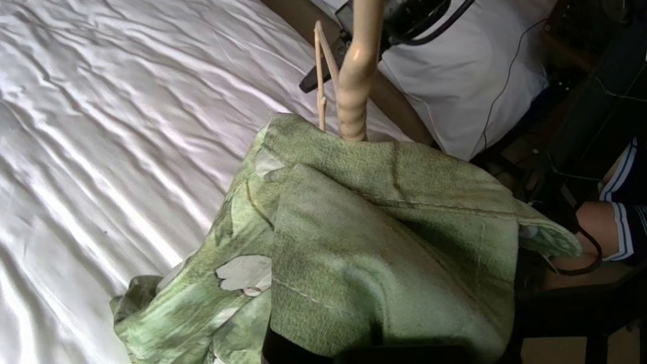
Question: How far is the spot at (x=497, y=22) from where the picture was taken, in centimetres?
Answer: 121.5 centimetres.

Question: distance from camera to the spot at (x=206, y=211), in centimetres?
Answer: 53.3 centimetres.

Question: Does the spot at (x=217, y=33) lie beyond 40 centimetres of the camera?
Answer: Yes.

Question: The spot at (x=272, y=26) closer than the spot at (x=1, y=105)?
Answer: No.

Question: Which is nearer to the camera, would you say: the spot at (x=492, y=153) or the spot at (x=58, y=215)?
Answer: The spot at (x=58, y=215).

